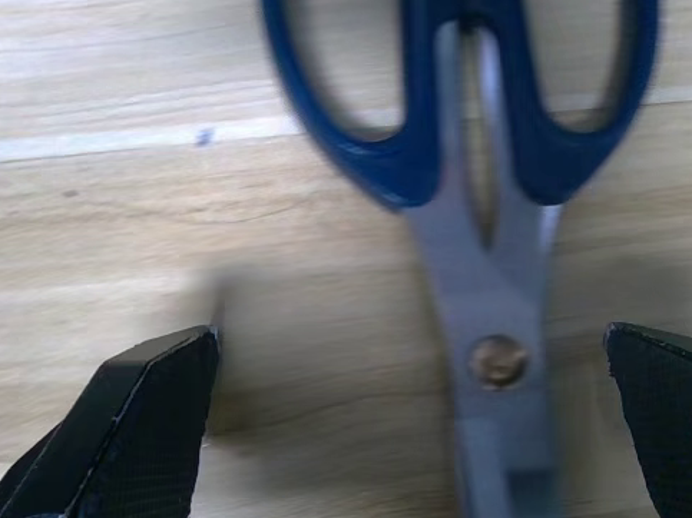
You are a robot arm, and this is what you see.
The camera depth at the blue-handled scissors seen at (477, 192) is 0.11 meters.
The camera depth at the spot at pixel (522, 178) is 0.11 meters.
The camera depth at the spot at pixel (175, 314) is 0.11 meters.
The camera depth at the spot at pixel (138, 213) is 0.12 meters.
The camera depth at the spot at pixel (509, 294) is 0.10 meters.
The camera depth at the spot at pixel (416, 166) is 0.11 meters.
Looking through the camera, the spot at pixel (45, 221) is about 0.12 meters away.
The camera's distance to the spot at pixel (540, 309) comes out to 0.10 meters.
